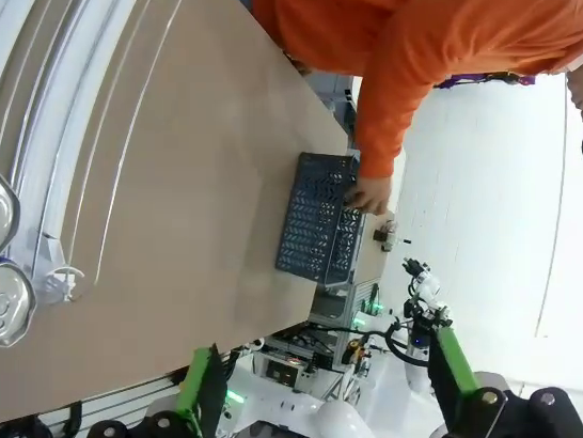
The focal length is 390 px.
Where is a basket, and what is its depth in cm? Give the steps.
Pixel: (321, 232)
Edges: (311, 279), (338, 156)
Apparent span = √((338 - 311)² + (279 - 156)²) = 126 px
Real span ≈ 28.1 cm
Depth = focal length · real span / apparent span = 390 · 28.1 / 126 = 87.0 cm
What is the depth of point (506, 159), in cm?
429.0
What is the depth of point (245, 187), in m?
0.677
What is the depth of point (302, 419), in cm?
91.0
